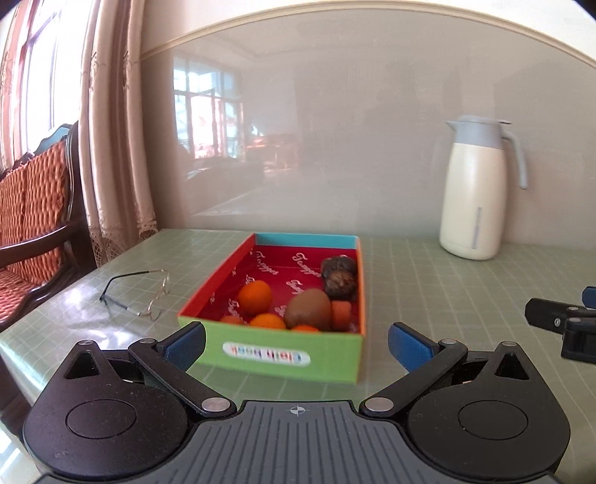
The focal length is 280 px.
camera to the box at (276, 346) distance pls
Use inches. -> 8.5 in.
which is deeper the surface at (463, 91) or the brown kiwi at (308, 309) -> The surface at (463, 91).
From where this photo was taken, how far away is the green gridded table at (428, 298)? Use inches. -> 13.6 in.
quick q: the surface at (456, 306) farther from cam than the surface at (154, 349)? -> Yes.
